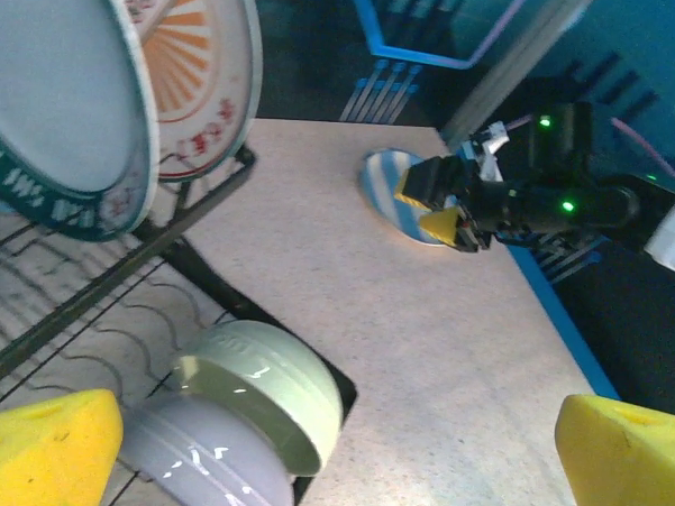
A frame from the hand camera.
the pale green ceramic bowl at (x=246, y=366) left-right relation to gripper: left
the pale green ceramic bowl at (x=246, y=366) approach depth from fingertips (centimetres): 18
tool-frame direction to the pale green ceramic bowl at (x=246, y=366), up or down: down
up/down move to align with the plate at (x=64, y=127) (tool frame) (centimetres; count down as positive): -3
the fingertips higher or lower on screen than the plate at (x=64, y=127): lower
